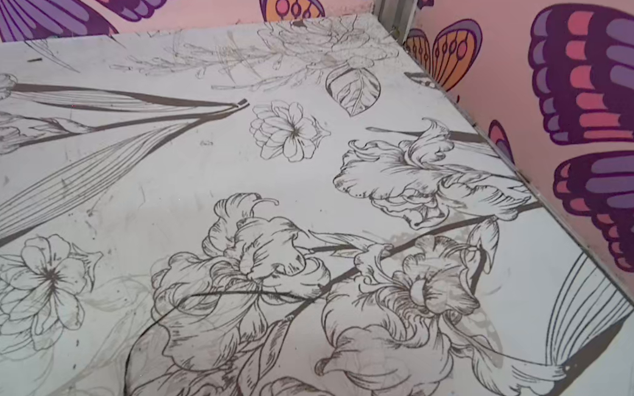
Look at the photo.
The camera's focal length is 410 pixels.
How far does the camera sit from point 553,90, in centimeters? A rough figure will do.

Close to 33 centimeters.

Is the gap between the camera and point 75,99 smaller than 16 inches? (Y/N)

Y

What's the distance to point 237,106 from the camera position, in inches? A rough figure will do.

Somewhere near 12 inches.

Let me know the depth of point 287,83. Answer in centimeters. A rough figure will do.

It's about 34 centimeters away.

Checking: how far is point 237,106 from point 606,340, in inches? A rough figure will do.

Best guess: 10 inches.

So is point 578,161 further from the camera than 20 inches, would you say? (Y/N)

N

